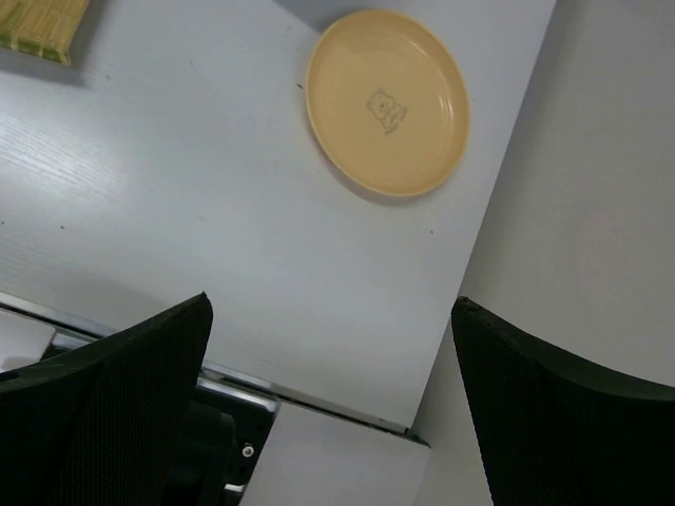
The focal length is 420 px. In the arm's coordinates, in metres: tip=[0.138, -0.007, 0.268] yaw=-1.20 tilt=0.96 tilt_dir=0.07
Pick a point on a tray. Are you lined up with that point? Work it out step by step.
Tray: pixel (42, 26)
Where the gripper would land, going straight down: (235, 277)
Error right in the image ≈ -0.148 m
Error up in the image ≈ 0.193 m
Image right, in the arm's axes = (cos(yaw), sin(yaw)) = (cos(-1.20), sin(-1.20)) = (0.362, -0.932)
Image up, in the arm's axes = (-sin(yaw), cos(yaw)) = (0.932, 0.362)
Move = error right × image right + error up × image up = -0.148 × (0.362, -0.932) + 0.193 × (0.932, 0.362) = (0.126, 0.208) m
Goal = tip + move = (0.138, -0.007) + (0.126, 0.208) = (0.264, 0.201) m
Distance to move = √(0.126² + 0.208²) = 0.243 m
Lined up (within 0.02 m)? 0.243 ≥ 0.02, so no
